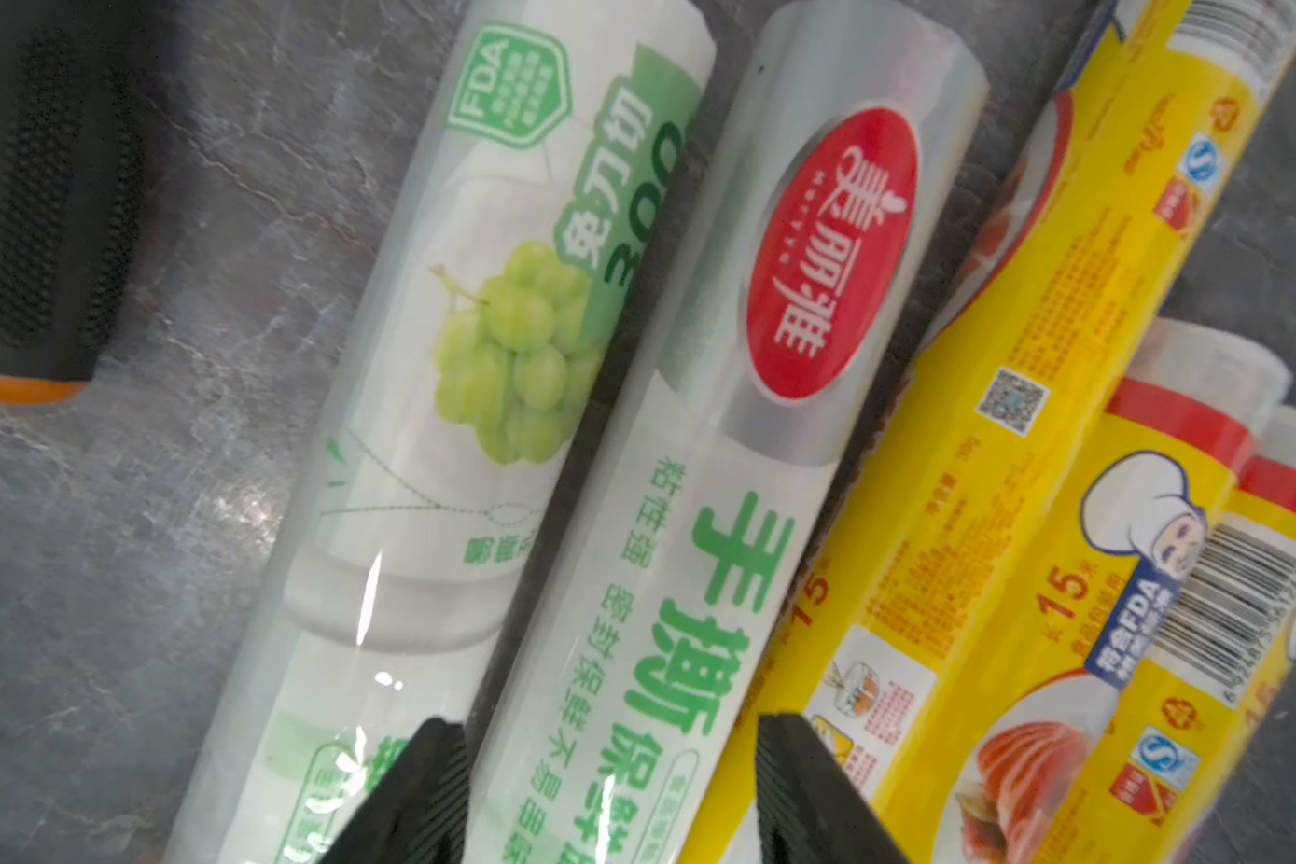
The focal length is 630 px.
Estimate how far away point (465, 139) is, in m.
0.111
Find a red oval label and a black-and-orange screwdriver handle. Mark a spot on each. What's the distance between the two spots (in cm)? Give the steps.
Red oval label: at (833, 248), depth ≈ 11.8 cm
Black-and-orange screwdriver handle: at (26, 180), depth ≈ 11.2 cm
Difference across the image ≈ 14.7 cm
Depth difference = 11.8 - 11.2 = 0.6 cm
Distance = √(difference across the image² + depth difference²) = √(14.7² + 0.6²) = 14.7 cm
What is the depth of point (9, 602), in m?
0.145
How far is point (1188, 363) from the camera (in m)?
0.146
